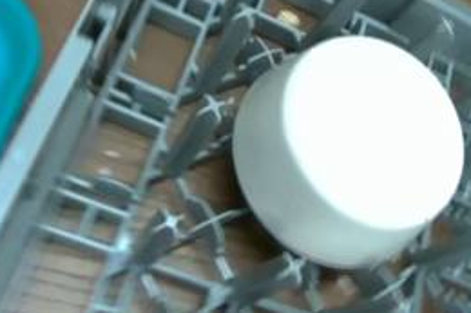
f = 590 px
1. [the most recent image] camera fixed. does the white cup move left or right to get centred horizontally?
Left.
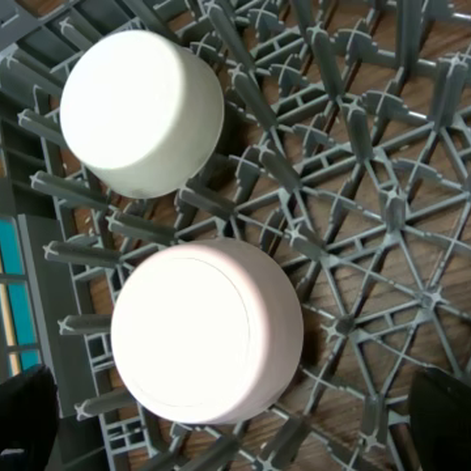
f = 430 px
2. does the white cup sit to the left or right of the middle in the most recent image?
Left.
